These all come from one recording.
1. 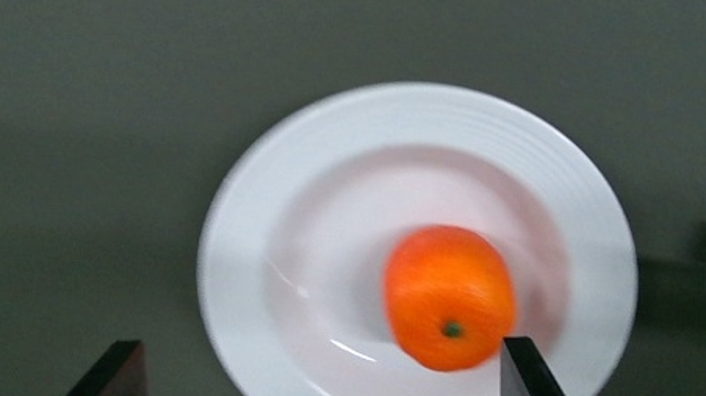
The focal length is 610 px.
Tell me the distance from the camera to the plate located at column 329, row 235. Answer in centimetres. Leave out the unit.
32.1
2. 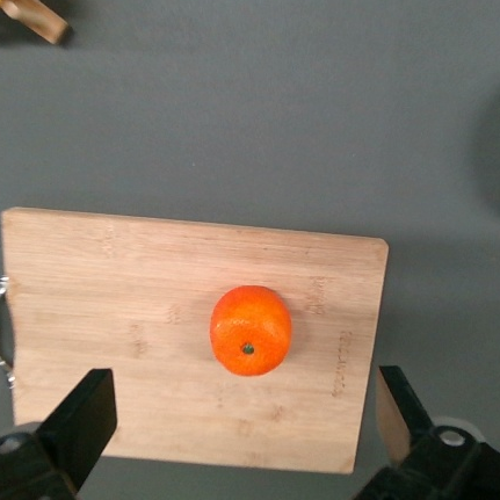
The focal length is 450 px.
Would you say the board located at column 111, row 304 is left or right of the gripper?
left
